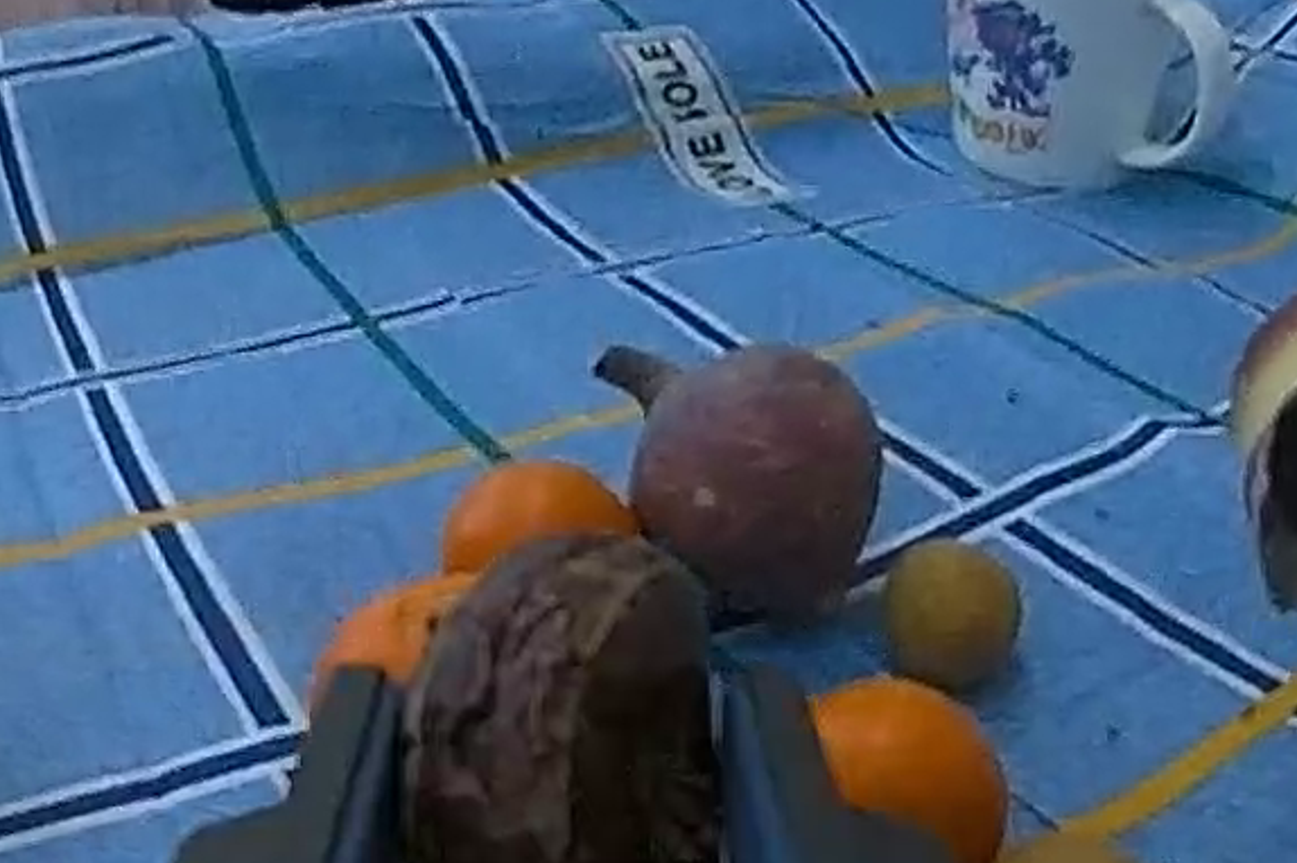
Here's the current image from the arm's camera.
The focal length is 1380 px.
Q1. Which direction, right or left, should a viewer glance to move from the white mug over to the purple passion fruit at [755, 473] in this picture?
[a] left
[b] right
A1. a

Q2. After a 180-degree roll of the camera about its lens axis, is the white mug pictured to the right or left of the purple passion fruit at [755, 473]?
[a] left
[b] right
A2. a

